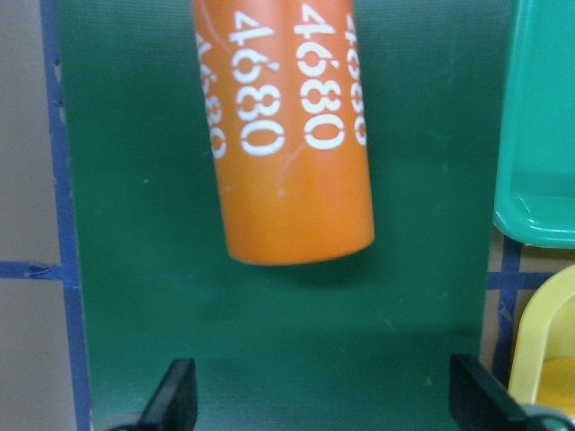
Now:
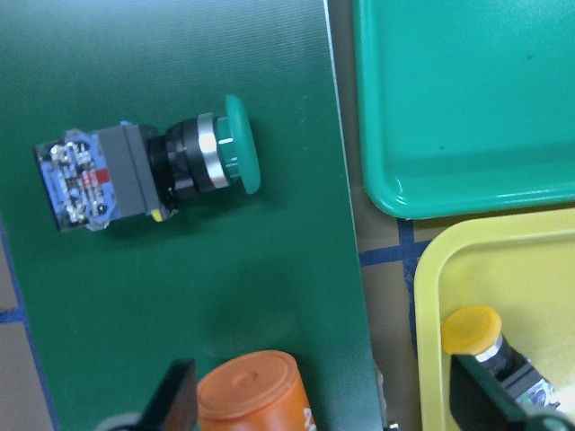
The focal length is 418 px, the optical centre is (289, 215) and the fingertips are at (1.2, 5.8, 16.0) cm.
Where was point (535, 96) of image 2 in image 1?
out of view
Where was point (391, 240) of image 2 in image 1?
[493, 265]
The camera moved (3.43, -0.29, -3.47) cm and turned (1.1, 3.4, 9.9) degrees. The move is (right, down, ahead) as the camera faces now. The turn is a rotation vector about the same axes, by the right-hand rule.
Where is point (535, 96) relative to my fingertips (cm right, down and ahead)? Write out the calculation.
Match in image 1: out of view, so can't triangulate
Depth by eye ≈ 25.3 cm
Right of the camera = (x − centre x) × depth / focal length = (535 − 289) × 25.3 / 418 = 14.9 cm
Down from the camera = (y − centre y) × depth / focal length = (96 − 215) × 25.3 / 418 = -7.2 cm
From the fingertips = (right, down, depth) − fingertips = (14.9, -7.2, 25.3) − (1.2, 5.8, 16.0) = (13.7, -13.0, 9.3) cm
Would closing now pinch that exact spot? no
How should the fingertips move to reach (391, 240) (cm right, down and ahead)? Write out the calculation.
Match in image 1: (493, 265)
Lens distortion: small
With the camera's turn undone = (493, 265) rotated by (-1.1, -3.4, -9.9) degrees = (470, 239)
Parallax in x = 470 − 391 = 79 px
Pixels from centre = 470 − 289 = 181 px
Depth = (focal length × move right − pixels from centre × move ahead) / parallax = (418 × 3.43 − 181 × (-3.47)) / 79 = (1433.74 − (-628.07)) / 79 = 2061.81 / 79 = 26.1 cm
Right of the camera = (x − centre x) × depth / focal length = (391 − 289) × 26.1 / 418 = 6.4 cm
Down from the camera = (y − centre y) × depth / focal length = (240 − 215) × 26.1 / 418 = 1.6 cm
From the fingertips = (right, down, depth) − fingertips = (6.4, 1.6, 26.1) − (1.2, 5.8, 16.0) = (5.2, -4.2, 10.1) cm
Would closing now pinch that exact spot? no
